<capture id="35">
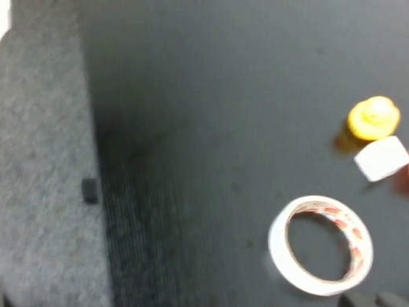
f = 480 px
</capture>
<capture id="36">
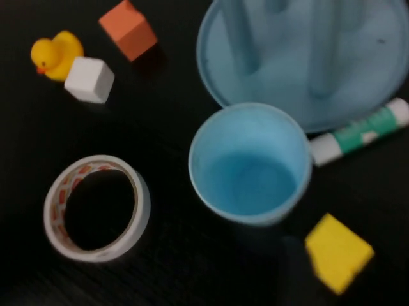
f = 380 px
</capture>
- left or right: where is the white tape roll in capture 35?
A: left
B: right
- B
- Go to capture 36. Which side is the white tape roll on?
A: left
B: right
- A
